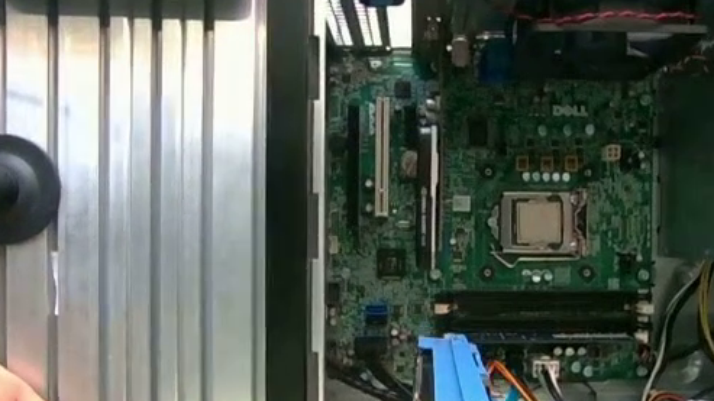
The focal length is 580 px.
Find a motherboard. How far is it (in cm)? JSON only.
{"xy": [490, 204], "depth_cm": 42.6}
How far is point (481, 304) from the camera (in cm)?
42.1
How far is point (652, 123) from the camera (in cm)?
43.0
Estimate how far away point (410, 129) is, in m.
0.420
